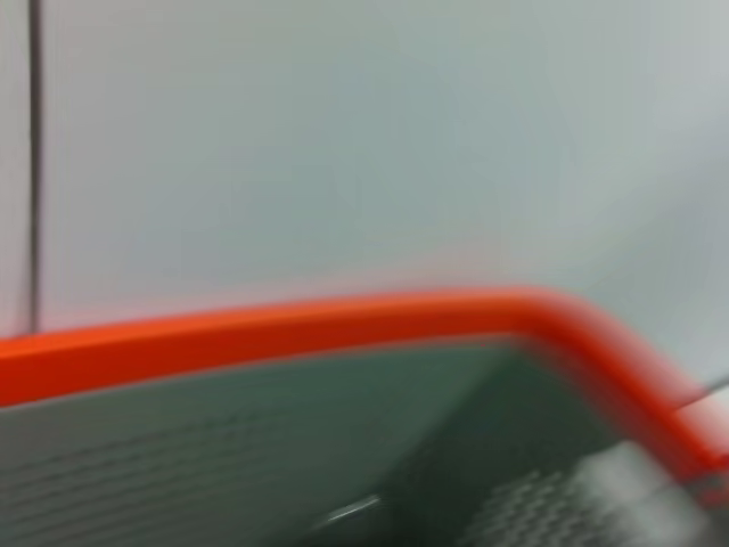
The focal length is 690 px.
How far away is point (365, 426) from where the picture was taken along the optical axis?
350 millimetres

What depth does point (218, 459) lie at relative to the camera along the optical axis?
12.27 inches

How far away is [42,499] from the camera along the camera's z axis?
273mm

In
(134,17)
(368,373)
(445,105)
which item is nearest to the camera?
(134,17)

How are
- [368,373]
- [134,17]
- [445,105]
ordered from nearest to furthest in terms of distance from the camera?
[134,17]
[445,105]
[368,373]

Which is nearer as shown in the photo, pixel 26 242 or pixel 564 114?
pixel 26 242

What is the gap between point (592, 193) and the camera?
363mm

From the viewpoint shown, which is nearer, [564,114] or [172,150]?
[172,150]

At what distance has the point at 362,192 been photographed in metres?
0.28

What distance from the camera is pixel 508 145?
12.00 inches

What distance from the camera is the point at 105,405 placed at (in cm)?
26.1

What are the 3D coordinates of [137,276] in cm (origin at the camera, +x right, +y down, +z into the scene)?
(-7.7, 0.0, 24.4)

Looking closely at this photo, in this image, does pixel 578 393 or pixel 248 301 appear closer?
pixel 248 301

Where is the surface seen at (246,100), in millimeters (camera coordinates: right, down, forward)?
(-35, -57, 223)

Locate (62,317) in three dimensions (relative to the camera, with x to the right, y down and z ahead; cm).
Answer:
(-10.1, 1.4, 23.9)

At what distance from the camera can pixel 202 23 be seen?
20.0cm

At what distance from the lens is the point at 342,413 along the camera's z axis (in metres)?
0.34

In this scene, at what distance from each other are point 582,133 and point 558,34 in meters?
0.06

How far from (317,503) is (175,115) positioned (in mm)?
229

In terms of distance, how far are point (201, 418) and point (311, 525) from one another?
12.6 centimetres

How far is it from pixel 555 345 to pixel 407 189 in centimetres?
12.2

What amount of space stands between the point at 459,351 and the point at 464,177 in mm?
94

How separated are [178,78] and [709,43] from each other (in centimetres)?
26.2
